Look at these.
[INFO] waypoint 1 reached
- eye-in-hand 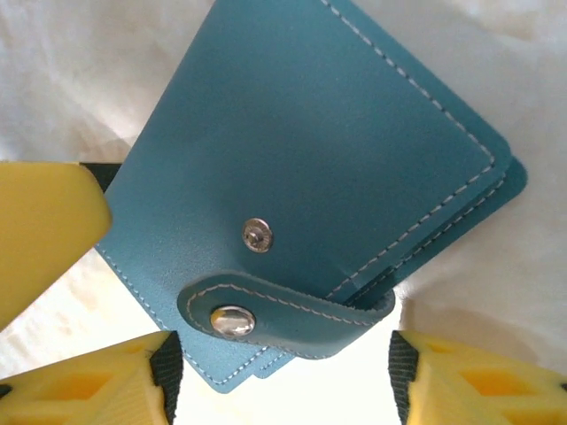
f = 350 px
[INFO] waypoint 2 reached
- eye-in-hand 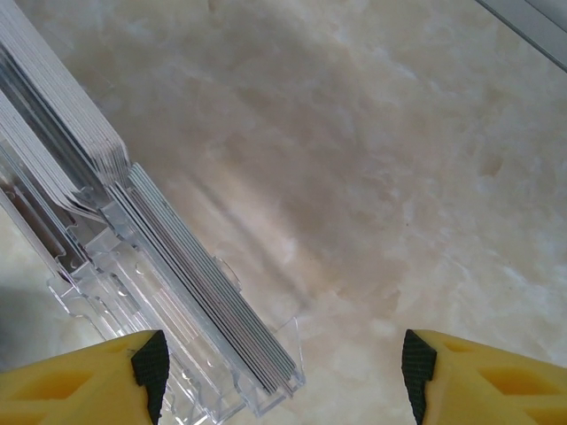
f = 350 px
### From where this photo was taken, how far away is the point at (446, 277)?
22.9 centimeters

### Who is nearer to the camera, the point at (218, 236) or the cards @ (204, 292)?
The cards @ (204, 292)

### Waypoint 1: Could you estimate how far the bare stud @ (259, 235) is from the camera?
8.9 centimeters

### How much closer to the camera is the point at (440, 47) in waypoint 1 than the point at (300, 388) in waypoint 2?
15.1 centimeters

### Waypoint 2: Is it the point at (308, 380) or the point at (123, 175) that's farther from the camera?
The point at (308, 380)

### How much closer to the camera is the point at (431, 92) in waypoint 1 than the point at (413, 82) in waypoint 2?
17.0 centimeters

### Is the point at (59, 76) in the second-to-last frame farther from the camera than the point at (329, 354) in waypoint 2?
Nope

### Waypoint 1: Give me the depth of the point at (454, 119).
6.4 centimeters

